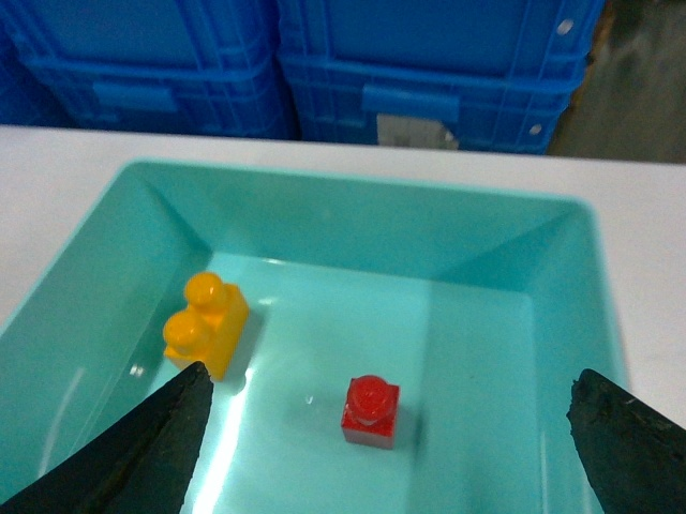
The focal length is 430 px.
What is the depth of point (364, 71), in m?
0.450
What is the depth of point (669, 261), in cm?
34.5
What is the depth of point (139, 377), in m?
0.316
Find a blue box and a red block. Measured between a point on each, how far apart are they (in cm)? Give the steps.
Blue box: at (537, 40), depth ≈ 38.8 cm
Red block: at (370, 411), depth ≈ 23.8 cm
Gap in the image plane ≈ 32.8 cm
Depth gap = 38.8 - 23.8 = 15.0 cm
Total distance = √(gap in the image plane² + depth gap²) = √(32.8² + 15.0²) = 36.1 cm
